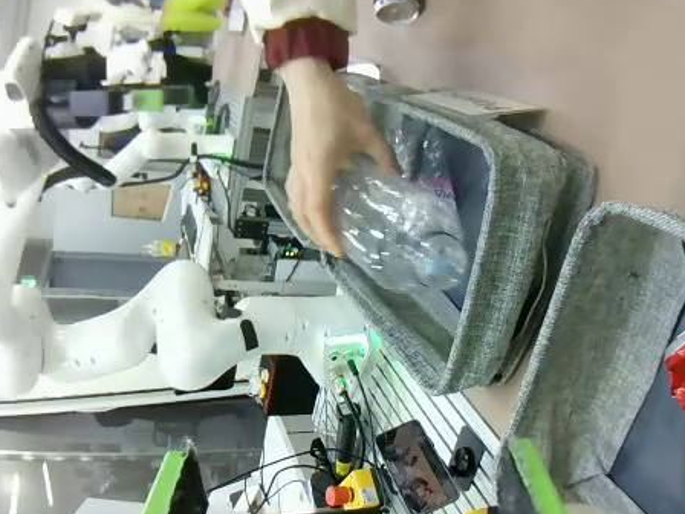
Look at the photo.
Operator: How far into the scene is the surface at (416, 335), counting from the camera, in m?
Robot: Close to 0.533m.
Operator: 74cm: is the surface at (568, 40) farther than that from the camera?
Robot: No
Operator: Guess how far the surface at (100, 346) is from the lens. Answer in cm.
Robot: It's about 88.3cm away.
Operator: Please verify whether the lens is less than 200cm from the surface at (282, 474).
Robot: Yes
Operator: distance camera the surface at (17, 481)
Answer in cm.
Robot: Approximately 289.6cm.
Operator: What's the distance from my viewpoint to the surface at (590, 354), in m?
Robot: I'd say 0.353m.
